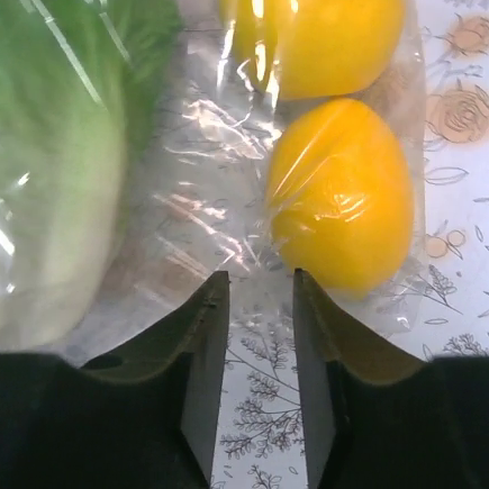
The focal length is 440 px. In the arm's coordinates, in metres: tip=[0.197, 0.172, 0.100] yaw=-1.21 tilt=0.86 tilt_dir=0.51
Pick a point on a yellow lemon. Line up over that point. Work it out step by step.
Yellow lemon: at (315, 16)
Going straight down, the gripper lands at: (291, 255)
Error right in the image ~ 0.017 m
Error up in the image ~ 0.096 m
Image right, in the arm's axes = (cos(yaw), sin(yaw)) = (cos(-1.21), sin(-1.21)) = (0.353, -0.936)
Image up, in the arm's axes = (-sin(yaw), cos(yaw)) = (0.936, 0.353)
Move = error right * image right + error up * image up = 0.017 * (0.353, -0.936) + 0.096 * (0.936, 0.353) = (0.096, 0.018) m
Goal = tip + move = (0.197, 0.172) + (0.096, 0.018) = (0.293, 0.190) m
Length of the move = sqrt(0.096**2 + 0.018**2) = 0.098 m
Lined up before moving (within 0.02 m)? 0.098 >= 0.02, so no
